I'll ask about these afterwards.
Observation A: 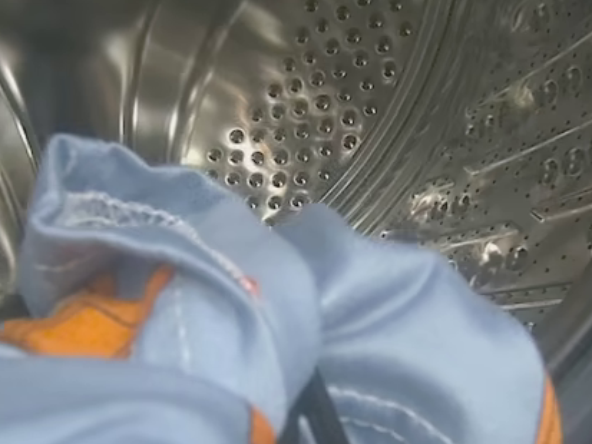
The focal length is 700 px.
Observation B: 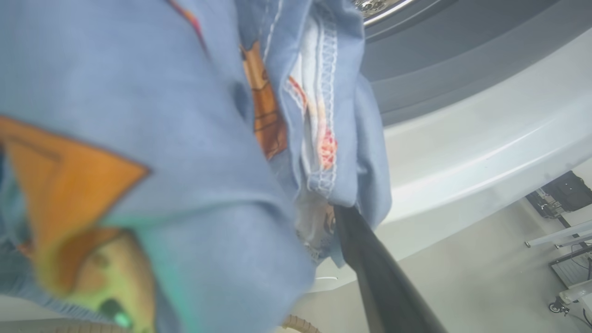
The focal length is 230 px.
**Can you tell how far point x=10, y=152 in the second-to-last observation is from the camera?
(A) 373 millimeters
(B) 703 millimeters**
(A) 373 millimeters

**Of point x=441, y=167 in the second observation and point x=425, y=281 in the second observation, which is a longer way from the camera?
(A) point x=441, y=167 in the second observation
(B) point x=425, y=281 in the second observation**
(B) point x=425, y=281 in the second observation

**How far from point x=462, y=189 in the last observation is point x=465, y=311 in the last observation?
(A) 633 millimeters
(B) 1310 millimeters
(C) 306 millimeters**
(A) 633 millimeters

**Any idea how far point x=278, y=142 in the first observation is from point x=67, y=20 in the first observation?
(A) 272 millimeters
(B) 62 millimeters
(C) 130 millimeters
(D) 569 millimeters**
(C) 130 millimeters

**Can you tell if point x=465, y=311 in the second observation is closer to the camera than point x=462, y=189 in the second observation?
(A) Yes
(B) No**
(B) No

